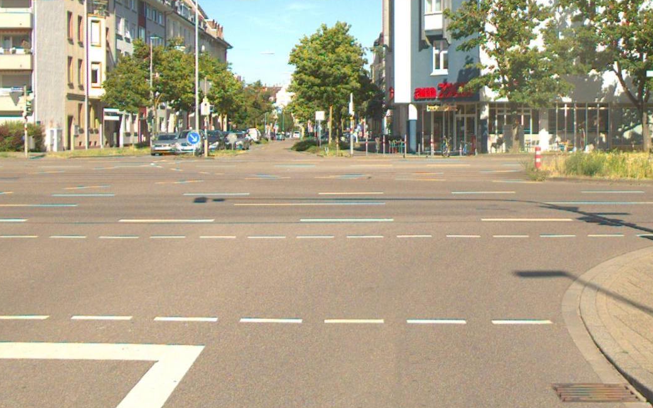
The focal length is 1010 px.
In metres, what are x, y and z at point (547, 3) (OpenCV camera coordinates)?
(13.33, -11.49, 59.78)

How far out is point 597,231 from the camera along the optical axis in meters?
14.7

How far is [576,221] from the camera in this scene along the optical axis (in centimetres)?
1626

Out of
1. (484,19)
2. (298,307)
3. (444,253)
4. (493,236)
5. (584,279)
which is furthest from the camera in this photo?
(484,19)

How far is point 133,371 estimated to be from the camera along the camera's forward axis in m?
6.79

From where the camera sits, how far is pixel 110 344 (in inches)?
298

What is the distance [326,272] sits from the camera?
11.3 metres

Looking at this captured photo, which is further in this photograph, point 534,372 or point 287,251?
point 287,251

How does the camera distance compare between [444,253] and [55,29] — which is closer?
[444,253]

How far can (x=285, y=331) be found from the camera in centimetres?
815

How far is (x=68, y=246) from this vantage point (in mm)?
13647

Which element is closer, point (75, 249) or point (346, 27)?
point (75, 249)

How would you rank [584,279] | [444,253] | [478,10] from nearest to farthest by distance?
[584,279] < [444,253] < [478,10]

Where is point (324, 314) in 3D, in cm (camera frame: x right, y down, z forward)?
(-1, 91, 883)

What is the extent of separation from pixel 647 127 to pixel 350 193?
123 ft

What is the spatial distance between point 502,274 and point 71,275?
463cm

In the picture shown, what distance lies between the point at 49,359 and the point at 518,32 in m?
46.4

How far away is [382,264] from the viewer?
11.7m

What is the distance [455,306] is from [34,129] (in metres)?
62.3

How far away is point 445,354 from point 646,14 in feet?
163

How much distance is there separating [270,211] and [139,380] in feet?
39.7

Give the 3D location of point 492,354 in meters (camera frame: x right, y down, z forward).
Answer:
(1.18, 1.02, 7.22)

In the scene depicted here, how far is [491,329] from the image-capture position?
27.0 feet
